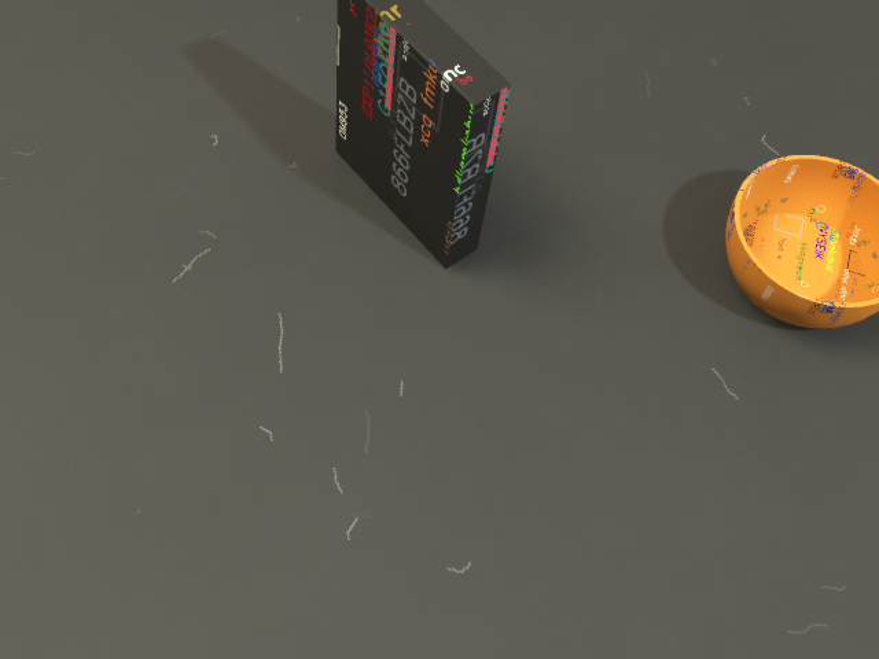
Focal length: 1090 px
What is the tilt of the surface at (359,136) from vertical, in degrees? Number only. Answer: 0
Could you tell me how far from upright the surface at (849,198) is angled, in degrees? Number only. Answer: 12
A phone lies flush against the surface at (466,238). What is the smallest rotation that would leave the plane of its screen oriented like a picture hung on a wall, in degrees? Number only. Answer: 0
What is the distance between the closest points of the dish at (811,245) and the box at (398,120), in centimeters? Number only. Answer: 9.1
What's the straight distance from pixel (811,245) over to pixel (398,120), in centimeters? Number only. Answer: 17.2
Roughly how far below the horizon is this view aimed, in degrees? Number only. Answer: 59
